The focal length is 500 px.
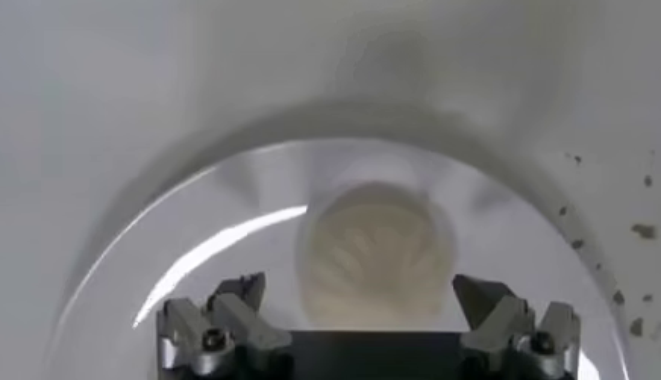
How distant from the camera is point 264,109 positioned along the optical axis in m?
0.28

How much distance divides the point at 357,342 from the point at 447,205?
129mm

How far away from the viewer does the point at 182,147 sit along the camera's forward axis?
0.914 feet

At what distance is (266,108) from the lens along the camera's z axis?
27.8cm

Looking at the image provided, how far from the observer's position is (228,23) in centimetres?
27.6

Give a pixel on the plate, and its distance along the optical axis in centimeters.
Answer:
[152, 280], 26.5 centimeters

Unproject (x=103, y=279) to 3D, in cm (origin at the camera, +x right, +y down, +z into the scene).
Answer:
(-11.6, 4.6, 25.7)

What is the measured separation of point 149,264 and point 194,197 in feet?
0.14

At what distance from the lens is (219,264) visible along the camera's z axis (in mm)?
272

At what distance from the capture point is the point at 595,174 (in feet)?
0.93

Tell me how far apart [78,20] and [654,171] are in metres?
0.34

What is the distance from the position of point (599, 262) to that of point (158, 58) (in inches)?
10.98

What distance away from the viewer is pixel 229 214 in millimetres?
264

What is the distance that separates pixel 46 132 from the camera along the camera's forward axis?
0.909 feet

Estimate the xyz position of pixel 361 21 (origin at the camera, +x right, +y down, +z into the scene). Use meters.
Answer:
(0.018, -0.095, 0.277)
